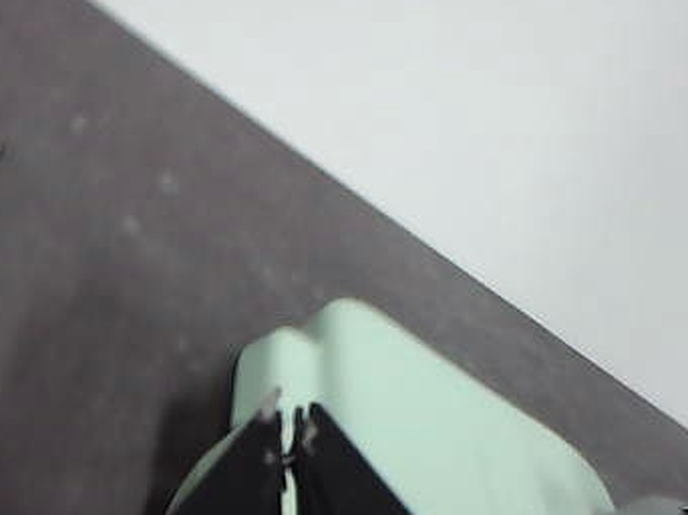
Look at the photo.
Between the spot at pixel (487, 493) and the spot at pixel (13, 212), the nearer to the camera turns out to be the spot at pixel (487, 493).
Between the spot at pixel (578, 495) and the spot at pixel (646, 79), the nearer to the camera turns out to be the spot at pixel (578, 495).
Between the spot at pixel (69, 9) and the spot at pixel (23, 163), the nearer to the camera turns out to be the spot at pixel (23, 163).
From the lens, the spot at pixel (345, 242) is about sixty-eight centimetres away.
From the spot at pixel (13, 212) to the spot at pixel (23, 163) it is four centimetres.
